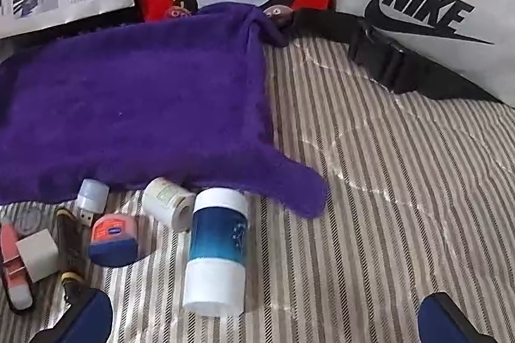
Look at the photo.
In reality, the blue-and-white cylindrical plastic bottle is 3.3 centimetres wide.
At its longest, the blue-and-white cylindrical plastic bottle measures roughly 8.0 centimetres.
The depth of the purple towel at (x=130, y=105) is 33.1 centimetres.
